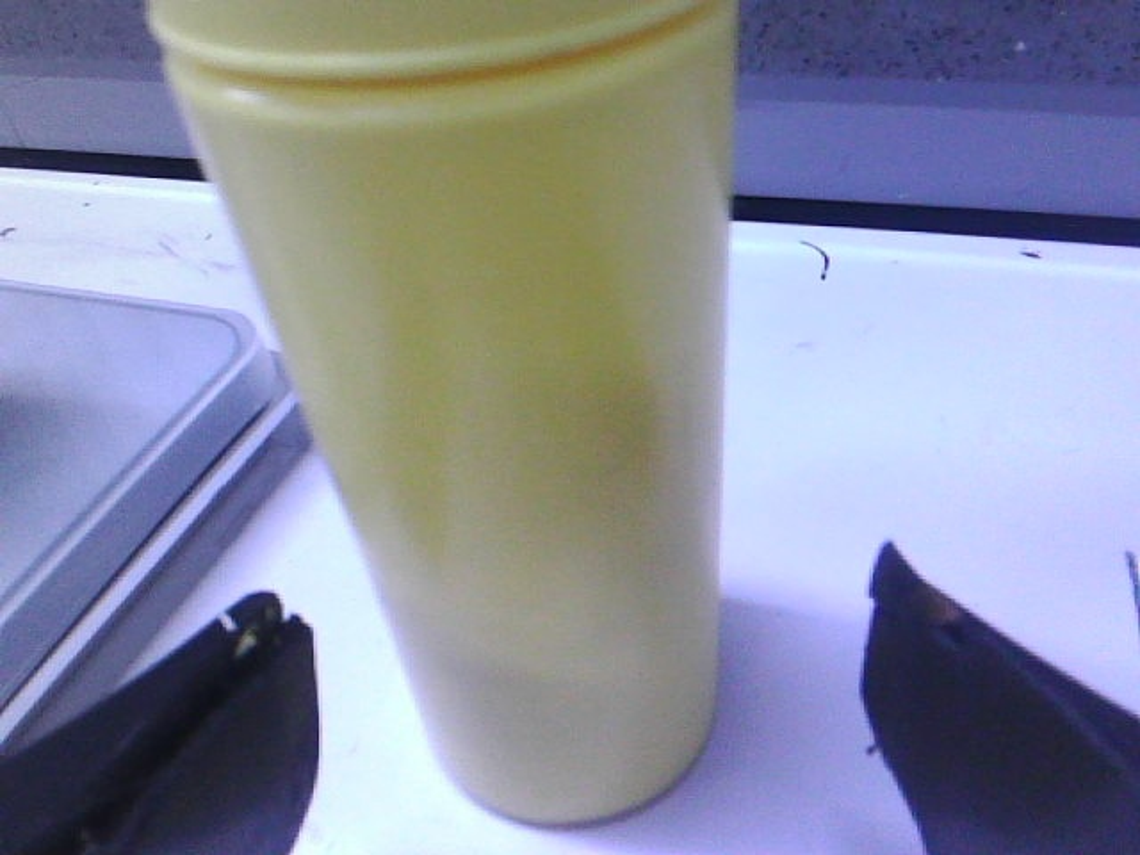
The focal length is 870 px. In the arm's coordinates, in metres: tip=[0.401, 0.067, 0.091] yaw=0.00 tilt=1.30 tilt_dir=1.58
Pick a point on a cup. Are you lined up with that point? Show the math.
Cup: pixel (476, 191)
Spot straight below the gripper: (587, 647)
Offset right in the image ≈ -0.005 m
Offset up in the image ≈ 0.004 m
Image right, in the arm's axes = (cos(yaw), sin(yaw)) = (cos(0.00), sin(0.00)) = (1.000, 0.000)
Image up, in the arm's axes = (-sin(yaw), cos(yaw)) = (0.000, 1.000)
Move = offset right × image right + offset up × image up = -0.005 × (1.000, 0.000) + 0.004 × (0.000, 1.000) = (-0.005, 0.004) m
New position = tip + move = (0.401, 0.067) + (-0.005, 0.004) = (0.396, 0.071) m
Distance to move = √((-0.005)² + 0.004²) = 0.006 m
Lined up (within 0.02 m)? 0.006 < 0.02, so yes
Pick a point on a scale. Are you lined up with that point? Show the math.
Scale: pixel (97, 396)
Spot straight below the gripper: (587, 647)
Offset right in the image ≈ -0.128 m
Offset up in the image ≈ 0.114 m
Image right, in the arm's axes = (cos(yaw), sin(yaw)) = (cos(0.00), sin(0.00)) = (1.000, 0.000)
Image up, in the arm's axes = (-sin(yaw), cos(yaw)) = (0.000, 1.000)
Move = offset right × image right + offset up × image up = -0.128 × (1.000, 0.000) + 0.114 × (0.000, 1.000) = (-0.128, 0.114) m
New position = tip + move = (0.401, 0.067) + (-0.128, 0.114) = (0.273, 0.181) m
Distance to move = √((-0.128)² + 0.114²) = 0.171 m
Lined up (within 0.02 m)? 0.171 ≥ 0.02, so no
